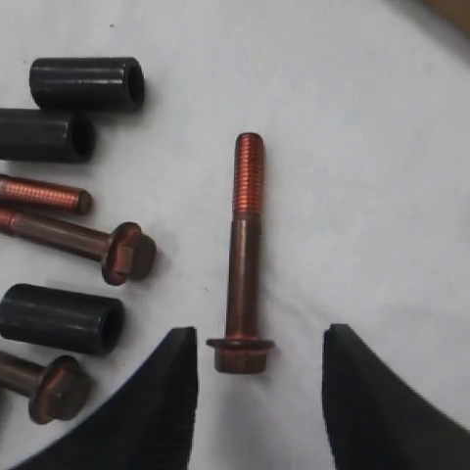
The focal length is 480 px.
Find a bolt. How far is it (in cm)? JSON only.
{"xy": [241, 352], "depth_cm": 13.5}
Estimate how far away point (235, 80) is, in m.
0.16
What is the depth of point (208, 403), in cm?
14.8
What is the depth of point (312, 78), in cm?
15.7
